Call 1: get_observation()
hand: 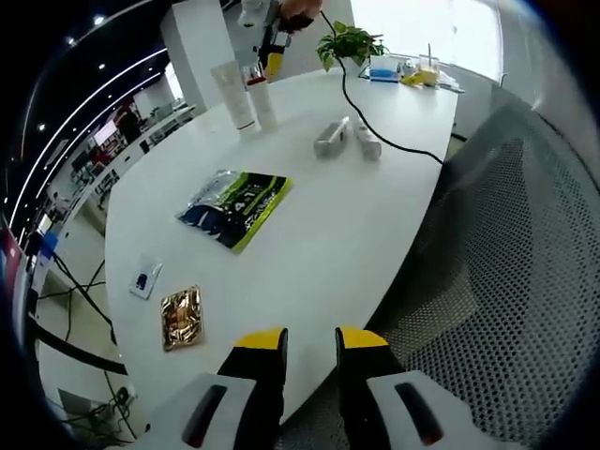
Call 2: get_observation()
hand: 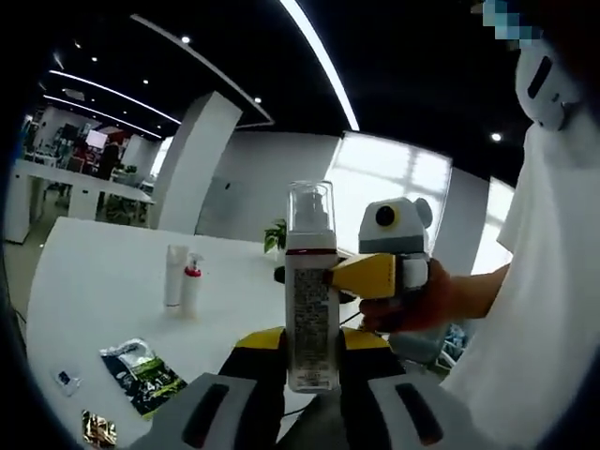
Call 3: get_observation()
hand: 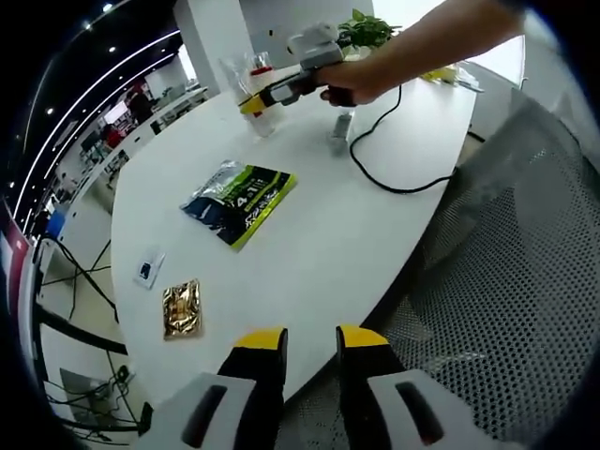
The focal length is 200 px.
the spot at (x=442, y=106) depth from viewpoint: 35.6 cm
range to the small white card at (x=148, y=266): 21.6 cm
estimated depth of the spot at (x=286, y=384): 12.6 cm
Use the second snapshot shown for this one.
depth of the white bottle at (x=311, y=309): 9.6 cm
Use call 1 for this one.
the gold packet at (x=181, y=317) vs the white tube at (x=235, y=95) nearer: the gold packet
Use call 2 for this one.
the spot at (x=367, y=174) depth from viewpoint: 266.9 cm
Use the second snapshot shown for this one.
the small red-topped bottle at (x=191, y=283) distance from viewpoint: 40.6 cm
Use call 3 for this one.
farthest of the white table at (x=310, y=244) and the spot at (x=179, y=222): the spot at (x=179, y=222)
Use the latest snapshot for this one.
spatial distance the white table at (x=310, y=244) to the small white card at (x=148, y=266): 23.9 cm
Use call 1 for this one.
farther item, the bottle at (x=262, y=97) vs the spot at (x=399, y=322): the bottle at (x=262, y=97)
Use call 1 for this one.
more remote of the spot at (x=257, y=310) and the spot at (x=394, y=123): the spot at (x=394, y=123)
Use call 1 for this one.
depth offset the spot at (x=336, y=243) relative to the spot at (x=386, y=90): -34.9 cm
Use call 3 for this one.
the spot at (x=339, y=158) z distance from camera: 26.0 cm
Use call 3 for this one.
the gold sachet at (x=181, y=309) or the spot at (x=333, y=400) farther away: the gold sachet at (x=181, y=309)
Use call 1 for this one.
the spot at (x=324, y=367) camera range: 12.3 cm
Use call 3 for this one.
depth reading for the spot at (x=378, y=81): 20.7 cm
